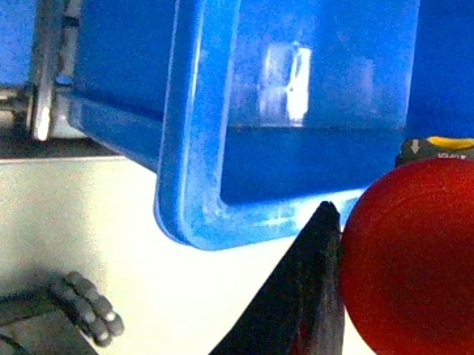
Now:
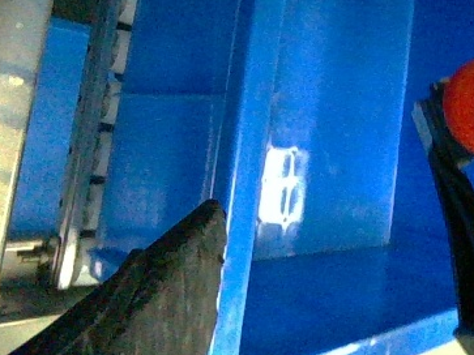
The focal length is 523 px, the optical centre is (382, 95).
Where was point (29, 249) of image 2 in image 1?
[1, 99]
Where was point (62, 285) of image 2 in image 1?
[37, 134]
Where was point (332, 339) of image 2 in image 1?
[339, 185]
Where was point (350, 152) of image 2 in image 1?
[363, 22]
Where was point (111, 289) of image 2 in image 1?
on the gripper
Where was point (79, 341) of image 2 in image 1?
on the gripper
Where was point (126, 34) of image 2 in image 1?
out of view
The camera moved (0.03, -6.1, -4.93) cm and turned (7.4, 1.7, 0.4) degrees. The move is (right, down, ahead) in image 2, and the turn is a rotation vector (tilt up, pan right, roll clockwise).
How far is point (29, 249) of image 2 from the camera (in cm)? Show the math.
Match in image 1: (1, 99)
Lens distortion: too large to triangulate
Depth ≈ 35.4 cm
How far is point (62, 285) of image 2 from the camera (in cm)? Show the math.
Match in image 1: (37, 134)
Lens distortion: small
Corrected for the turn = (37, 134) rotated by (-7.4, -1.7, -0.4) degrees = (8, 207)
Parallax in y = 207 - 285 = -78 px
Pixels from centre = 207 - 95 = 112 px
Depth = (focal length × move down - pixels from centre × move ahead) / parallax = (523 × (-6.1) - 112 × (-4.93)) / (-78) = (-3190.3 - (-552.16)) / (-78) = -2638.14 / (-78) = 33.8 cm
